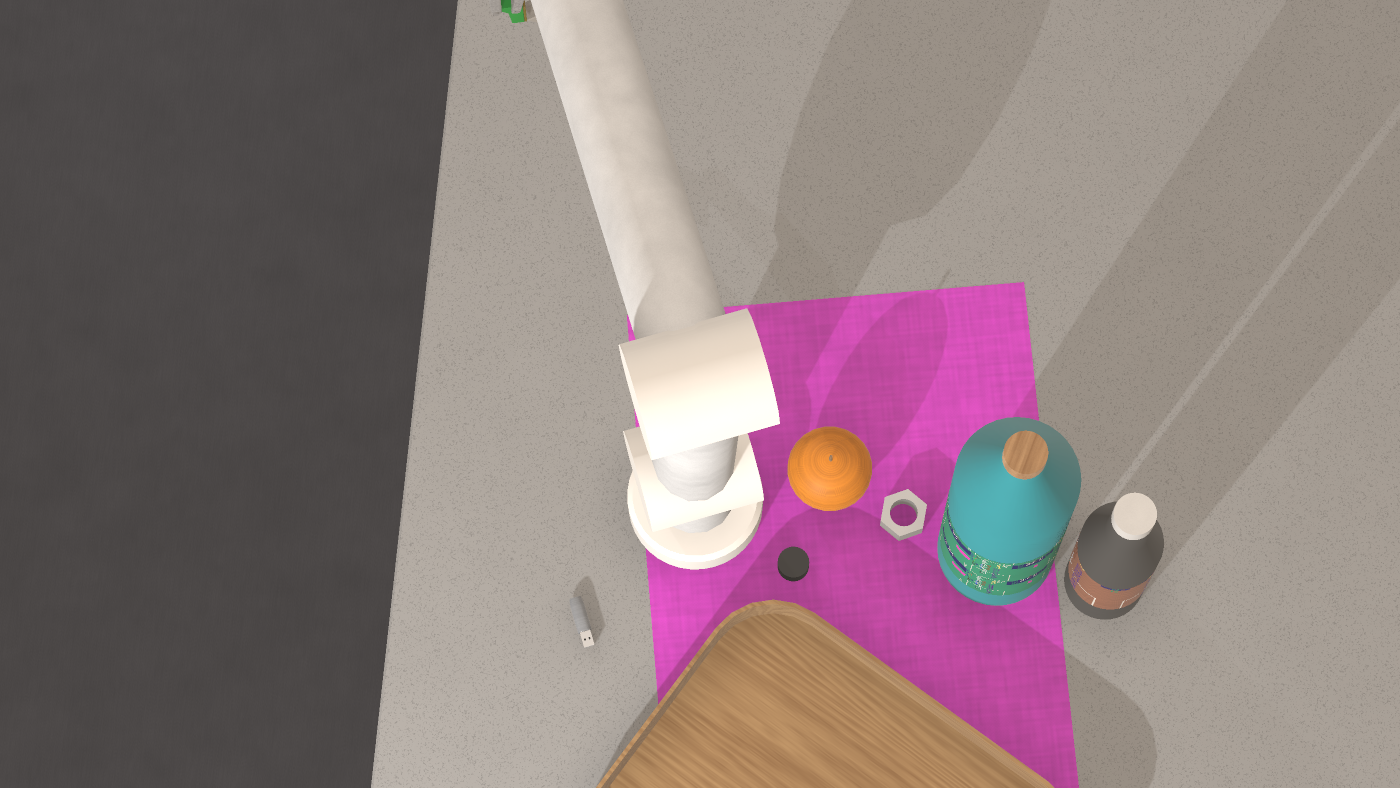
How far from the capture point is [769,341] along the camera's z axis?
112.26 inches

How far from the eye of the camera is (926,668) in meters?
2.788

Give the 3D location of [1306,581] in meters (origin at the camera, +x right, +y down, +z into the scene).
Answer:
(0.455, 0.141, 2.801)

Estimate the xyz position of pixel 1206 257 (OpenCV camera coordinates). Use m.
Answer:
(0.388, -0.105, 2.864)

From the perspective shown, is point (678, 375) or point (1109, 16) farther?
point (1109, 16)

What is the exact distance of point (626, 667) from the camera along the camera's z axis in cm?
279.1

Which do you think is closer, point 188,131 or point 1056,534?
point 1056,534

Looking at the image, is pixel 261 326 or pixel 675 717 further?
pixel 261 326

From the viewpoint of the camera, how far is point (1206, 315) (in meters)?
2.853

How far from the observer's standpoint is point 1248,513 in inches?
110.80

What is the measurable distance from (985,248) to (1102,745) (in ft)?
1.289

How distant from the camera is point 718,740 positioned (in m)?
2.773

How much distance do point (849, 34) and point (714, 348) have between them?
649 millimetres

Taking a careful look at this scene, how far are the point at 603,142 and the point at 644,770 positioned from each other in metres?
0.556

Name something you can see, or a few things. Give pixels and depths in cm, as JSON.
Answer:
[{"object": "nut", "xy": [907, 500], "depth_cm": 280.5}]

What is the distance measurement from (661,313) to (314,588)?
1.460 meters

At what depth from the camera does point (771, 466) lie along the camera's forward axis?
2.827 metres

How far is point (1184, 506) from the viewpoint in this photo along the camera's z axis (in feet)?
9.240
